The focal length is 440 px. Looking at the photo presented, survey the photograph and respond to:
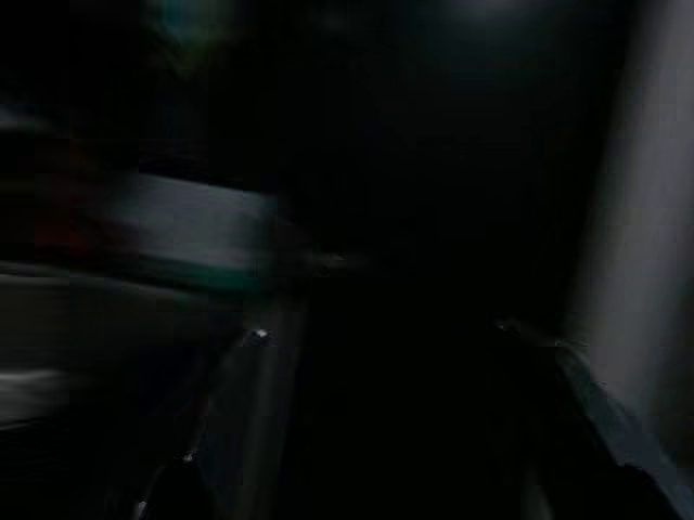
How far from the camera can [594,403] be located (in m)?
0.077

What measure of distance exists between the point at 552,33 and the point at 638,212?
42.0 cm

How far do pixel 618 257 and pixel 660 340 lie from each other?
187 mm

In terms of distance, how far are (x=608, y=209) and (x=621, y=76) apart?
29.6cm

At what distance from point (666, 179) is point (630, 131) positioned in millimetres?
116

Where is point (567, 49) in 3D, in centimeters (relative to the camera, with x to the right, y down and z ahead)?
(46.4, -44.6, 93.5)

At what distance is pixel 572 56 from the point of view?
93.5 cm

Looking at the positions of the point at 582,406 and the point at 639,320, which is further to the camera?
the point at 639,320

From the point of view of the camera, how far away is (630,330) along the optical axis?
0.873 m

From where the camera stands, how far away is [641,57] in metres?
0.874

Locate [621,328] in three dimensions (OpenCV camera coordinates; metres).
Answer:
(0.542, 0.141, 0.874)

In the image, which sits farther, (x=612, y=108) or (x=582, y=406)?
(x=612, y=108)

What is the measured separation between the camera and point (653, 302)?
869 millimetres

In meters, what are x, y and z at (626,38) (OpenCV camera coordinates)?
(0.582, -0.464, 0.925)

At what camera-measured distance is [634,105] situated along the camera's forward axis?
87.1 centimetres

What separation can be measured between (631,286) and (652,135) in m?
0.298

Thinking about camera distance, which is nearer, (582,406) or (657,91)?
(582,406)

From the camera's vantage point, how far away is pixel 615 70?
0.939m

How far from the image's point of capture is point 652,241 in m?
0.863

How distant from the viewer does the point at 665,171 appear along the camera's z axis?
855 millimetres

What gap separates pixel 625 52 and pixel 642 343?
605mm
